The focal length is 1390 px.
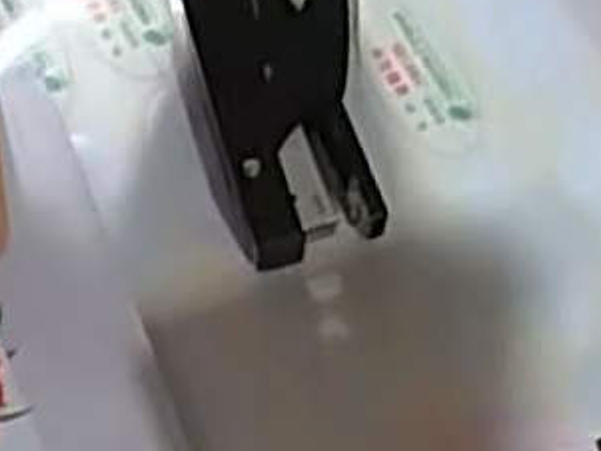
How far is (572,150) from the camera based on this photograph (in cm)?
53.0

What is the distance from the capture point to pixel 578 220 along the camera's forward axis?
20.29 inches

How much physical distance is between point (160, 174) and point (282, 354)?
82 millimetres

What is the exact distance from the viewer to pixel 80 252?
477 mm

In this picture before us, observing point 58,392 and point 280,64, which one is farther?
point 280,64

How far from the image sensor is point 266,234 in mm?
491

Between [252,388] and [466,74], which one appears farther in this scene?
[466,74]

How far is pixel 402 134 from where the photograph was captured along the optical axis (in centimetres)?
52.6

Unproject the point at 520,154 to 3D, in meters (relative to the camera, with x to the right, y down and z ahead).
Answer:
(0.081, -0.026, 0.526)

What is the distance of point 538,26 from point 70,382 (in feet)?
0.76

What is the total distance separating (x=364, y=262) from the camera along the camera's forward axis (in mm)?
501

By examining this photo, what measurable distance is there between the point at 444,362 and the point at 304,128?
96mm

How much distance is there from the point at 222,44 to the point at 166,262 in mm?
85

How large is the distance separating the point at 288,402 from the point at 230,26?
14.1 cm

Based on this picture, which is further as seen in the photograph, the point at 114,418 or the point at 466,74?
the point at 466,74

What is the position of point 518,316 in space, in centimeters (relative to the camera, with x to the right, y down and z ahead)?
(7.6, 3.2, 49.6)

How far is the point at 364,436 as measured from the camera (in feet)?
1.56

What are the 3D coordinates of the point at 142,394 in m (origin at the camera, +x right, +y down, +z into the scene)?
(-0.053, 0.057, 0.467)

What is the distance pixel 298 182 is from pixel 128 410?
99 mm

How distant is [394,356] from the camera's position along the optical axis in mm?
487

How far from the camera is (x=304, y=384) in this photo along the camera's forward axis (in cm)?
48.1
